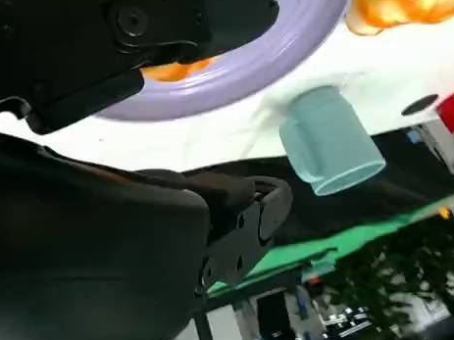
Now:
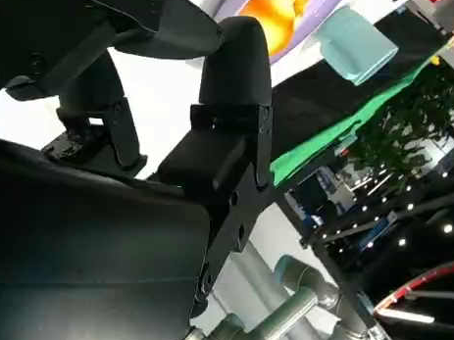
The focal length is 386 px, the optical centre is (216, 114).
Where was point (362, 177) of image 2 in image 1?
[338, 313]
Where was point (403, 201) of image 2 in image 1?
out of view
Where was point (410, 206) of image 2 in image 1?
out of view
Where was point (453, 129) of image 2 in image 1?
[448, 296]
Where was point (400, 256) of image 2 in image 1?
out of view
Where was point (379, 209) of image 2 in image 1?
out of view
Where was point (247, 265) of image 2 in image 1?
out of view
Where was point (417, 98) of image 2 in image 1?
[417, 248]
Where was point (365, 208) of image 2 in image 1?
out of view
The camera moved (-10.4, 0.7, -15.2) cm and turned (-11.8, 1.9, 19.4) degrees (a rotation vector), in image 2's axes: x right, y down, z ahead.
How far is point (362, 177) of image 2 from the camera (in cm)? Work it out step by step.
Same point in image 1: (338, 313)
Lens distortion: small
Without the rotation = (338, 313) rotated by (11.8, -1.9, -19.4) degrees = (358, 176)
Shift in x = 358 - 362 = -4 px, too small to triangulate
Depth by eye ≈ 492.8 cm
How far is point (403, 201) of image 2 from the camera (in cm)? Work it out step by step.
Same point in image 1: out of view, so can't triangulate
Depth by eye ≈ 512.4 cm
